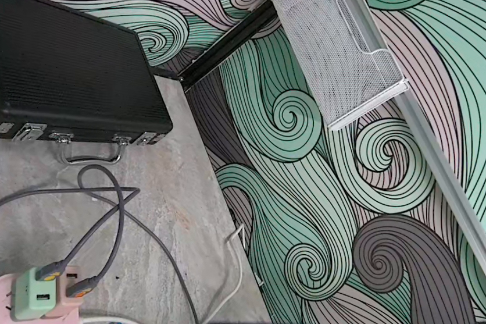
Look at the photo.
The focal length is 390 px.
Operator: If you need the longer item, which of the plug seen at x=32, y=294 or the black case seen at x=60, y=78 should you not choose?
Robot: the plug
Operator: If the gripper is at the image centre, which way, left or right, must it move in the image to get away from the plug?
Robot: right
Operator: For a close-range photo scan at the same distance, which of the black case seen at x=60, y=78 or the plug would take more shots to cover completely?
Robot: the black case
